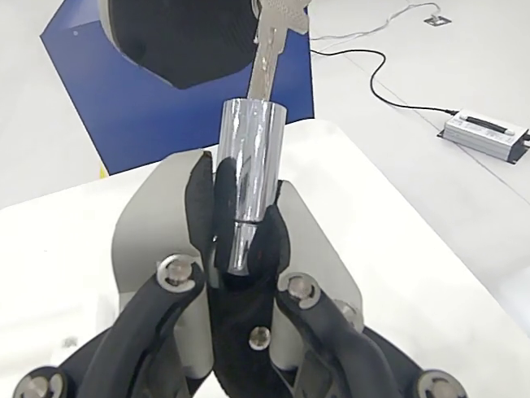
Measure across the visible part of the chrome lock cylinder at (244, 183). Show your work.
Physical size ≈ 5.0 cm
Edges: (233, 273), (255, 99)
Size in the image = √((255 − 233)² + (273 − 99)²) = 175 px
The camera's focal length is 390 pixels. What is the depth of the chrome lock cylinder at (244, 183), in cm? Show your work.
Depth = focal length × physical size / size in the image = 390 × 5.0 / 175 = 11.1 cm
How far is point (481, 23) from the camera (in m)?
2.206
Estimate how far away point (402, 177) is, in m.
1.409
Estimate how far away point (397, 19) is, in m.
2.429
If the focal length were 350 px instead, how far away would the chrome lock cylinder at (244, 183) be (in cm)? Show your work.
Depth = focal length × physical size / size in the image = 350 × 5.0 / 175 = 10.0 cm
